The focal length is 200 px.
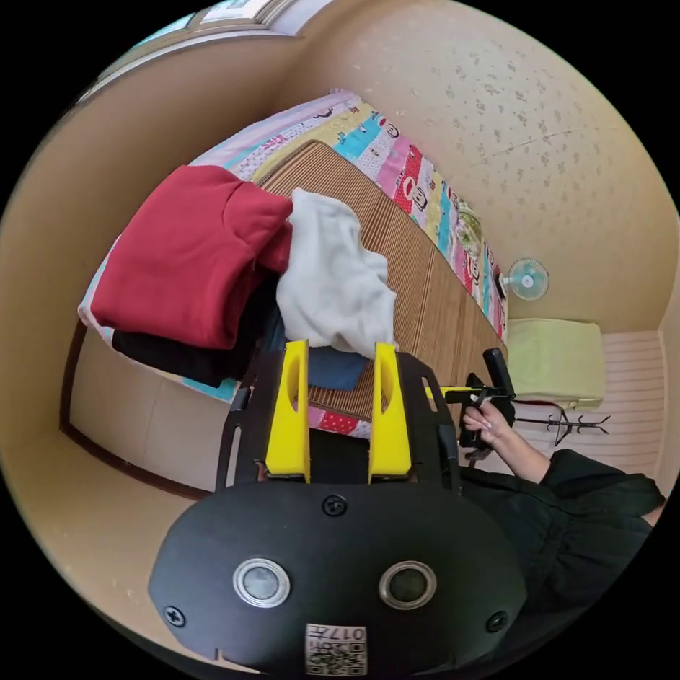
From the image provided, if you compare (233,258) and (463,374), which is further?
(463,374)

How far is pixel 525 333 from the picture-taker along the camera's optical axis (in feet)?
7.131

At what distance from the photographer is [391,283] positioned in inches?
29.66

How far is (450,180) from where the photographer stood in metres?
1.254

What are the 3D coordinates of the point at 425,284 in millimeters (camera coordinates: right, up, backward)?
(403, 267, -897)

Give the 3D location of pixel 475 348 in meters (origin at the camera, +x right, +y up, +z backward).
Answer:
(0.915, -0.052, -1.187)

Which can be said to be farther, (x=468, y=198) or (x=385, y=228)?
(x=468, y=198)

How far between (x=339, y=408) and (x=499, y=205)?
2081 mm

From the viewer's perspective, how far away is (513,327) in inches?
91.85

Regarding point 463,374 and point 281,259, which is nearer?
point 281,259

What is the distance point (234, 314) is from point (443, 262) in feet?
3.796

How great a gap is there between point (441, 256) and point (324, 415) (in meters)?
1.051

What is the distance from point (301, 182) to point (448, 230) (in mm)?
1054

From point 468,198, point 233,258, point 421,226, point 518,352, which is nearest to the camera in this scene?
point 233,258

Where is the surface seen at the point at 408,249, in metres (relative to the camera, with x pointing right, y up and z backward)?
(0.311, 0.416, -0.850)

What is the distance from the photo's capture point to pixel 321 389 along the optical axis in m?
0.576

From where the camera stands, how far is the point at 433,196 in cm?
109.7

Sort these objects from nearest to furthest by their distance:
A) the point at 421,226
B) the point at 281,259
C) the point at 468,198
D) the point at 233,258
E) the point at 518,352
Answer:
1. the point at 233,258
2. the point at 281,259
3. the point at 421,226
4. the point at 468,198
5. the point at 518,352

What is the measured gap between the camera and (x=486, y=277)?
4.908 feet

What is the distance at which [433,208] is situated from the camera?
1067mm

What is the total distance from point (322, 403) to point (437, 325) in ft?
2.251

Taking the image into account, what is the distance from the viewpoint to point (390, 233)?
2.599ft

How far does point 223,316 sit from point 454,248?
1.448m
